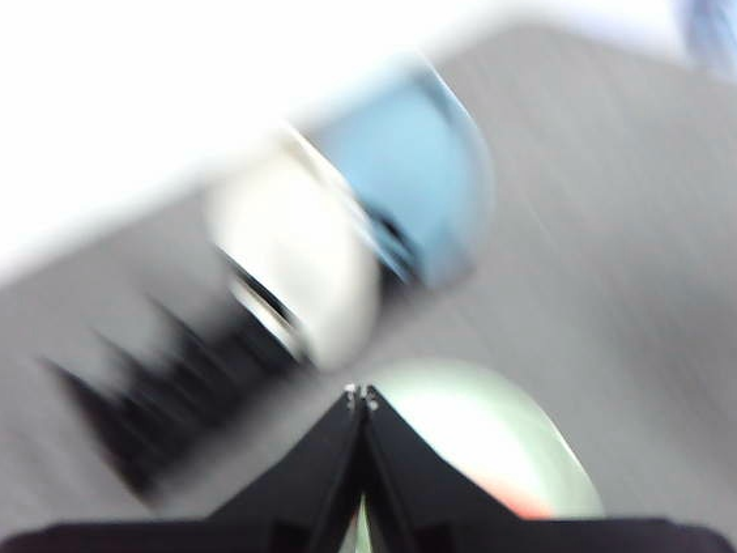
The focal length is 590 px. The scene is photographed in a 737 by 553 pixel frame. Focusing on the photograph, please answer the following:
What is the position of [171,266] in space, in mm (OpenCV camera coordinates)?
(-244, -13, 735)

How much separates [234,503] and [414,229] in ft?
1.86

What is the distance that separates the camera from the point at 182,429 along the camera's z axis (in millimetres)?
533

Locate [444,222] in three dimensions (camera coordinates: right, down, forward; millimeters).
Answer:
(79, -55, 612)

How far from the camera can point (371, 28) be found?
0.92 m

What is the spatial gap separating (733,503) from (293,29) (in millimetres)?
746

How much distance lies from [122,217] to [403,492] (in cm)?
79.0

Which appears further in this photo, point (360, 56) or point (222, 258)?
point (360, 56)

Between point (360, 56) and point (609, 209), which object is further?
point (360, 56)

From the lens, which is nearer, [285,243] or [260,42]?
[285,243]

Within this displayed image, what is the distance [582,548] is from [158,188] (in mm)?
826

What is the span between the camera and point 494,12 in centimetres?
106.1

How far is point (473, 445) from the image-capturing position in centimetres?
50.8

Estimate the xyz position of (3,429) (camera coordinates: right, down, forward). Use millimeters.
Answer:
(-359, 151, 580)

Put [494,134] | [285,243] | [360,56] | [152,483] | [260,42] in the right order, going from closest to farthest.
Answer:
1. [152,483]
2. [285,243]
3. [260,42]
4. [494,134]
5. [360,56]

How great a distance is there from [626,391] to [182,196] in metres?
0.61

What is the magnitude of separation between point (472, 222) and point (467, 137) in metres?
0.08

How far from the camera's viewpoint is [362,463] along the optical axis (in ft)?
0.37

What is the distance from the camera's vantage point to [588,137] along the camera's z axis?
2.734 ft

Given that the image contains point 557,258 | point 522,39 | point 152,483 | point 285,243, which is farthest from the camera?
point 522,39

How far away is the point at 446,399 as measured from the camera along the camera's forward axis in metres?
0.55

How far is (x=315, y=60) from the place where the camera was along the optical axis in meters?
0.88

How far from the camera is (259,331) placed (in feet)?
1.99
